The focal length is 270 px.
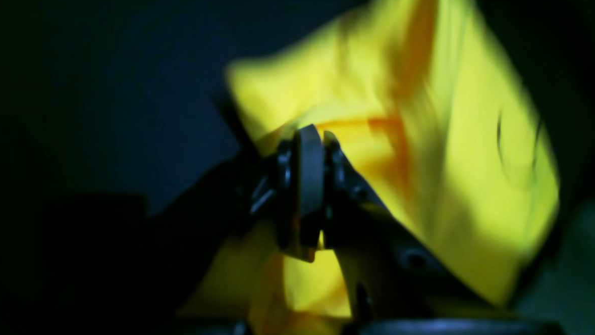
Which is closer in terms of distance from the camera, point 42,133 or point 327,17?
point 42,133

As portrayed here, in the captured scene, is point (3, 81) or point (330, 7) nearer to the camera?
point (3, 81)

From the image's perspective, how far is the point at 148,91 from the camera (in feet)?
0.550

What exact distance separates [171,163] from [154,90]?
4.7 centimetres

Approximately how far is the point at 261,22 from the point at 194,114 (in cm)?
8.4

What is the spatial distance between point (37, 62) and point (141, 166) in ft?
0.265

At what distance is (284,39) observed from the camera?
19.9 centimetres

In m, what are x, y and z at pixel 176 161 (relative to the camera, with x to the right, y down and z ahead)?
(-0.071, -0.003, 0.162)

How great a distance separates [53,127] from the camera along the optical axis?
0.150m

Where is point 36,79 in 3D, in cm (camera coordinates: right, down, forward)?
(-14.3, -4.8, 15.3)

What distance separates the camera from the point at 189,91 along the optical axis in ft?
0.570

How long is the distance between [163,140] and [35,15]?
3.96 inches

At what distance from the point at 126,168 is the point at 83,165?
21mm

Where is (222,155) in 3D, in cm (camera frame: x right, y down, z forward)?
(-4.6, -0.7, 16.9)

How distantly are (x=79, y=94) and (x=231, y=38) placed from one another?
96 millimetres

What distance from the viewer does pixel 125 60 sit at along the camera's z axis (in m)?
0.168

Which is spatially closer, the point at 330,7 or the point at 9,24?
the point at 9,24

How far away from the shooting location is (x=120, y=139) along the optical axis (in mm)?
158

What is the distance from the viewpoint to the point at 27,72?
0.499 feet

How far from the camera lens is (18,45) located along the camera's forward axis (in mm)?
154

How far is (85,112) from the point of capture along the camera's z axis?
156mm
